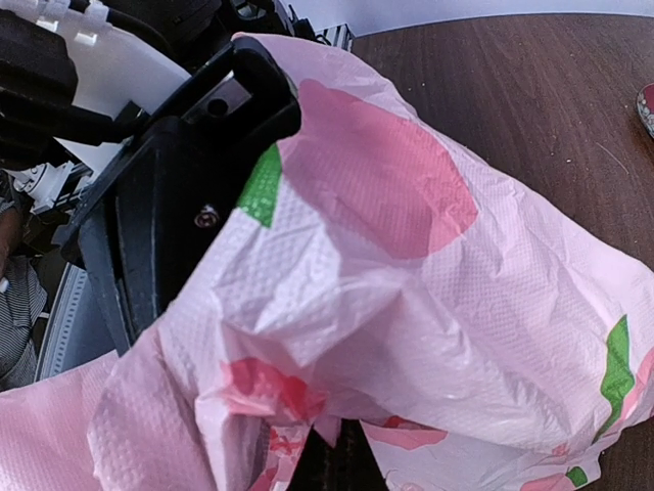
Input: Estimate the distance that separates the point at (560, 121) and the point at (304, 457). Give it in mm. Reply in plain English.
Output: As the crow flies, the point at (560, 121) to the point at (304, 457) is 453 millimetres.
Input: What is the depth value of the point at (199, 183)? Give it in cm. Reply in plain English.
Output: Measured from the camera, the point at (199, 183) is 8.1 centimetres away.
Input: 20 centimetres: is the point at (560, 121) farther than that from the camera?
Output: yes
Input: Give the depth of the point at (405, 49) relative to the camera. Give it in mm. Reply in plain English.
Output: The depth of the point at (405, 49) is 516 millimetres.
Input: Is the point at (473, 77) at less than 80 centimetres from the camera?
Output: yes
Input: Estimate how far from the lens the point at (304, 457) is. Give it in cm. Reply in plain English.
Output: The point at (304, 457) has a depth from the camera of 6.8 centimetres.
